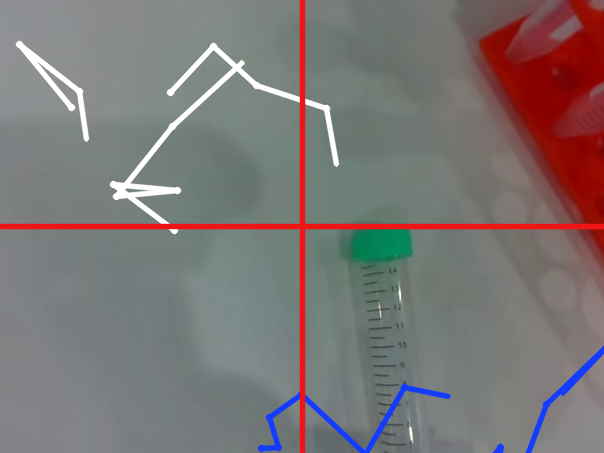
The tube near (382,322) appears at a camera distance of 8.1 inches.
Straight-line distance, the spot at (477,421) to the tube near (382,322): 2.0 inches.
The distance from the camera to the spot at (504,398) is 8.5 inches.
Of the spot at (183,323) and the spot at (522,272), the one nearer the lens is the spot at (183,323).
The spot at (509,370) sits 8.6 inches from the camera.
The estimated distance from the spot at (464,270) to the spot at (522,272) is 1.0 inches.
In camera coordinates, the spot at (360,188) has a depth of 8.5 inches.
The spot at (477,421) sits 8.3 inches from the camera.
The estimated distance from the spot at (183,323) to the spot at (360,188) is 3.2 inches.
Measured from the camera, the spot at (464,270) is 8.7 inches away.
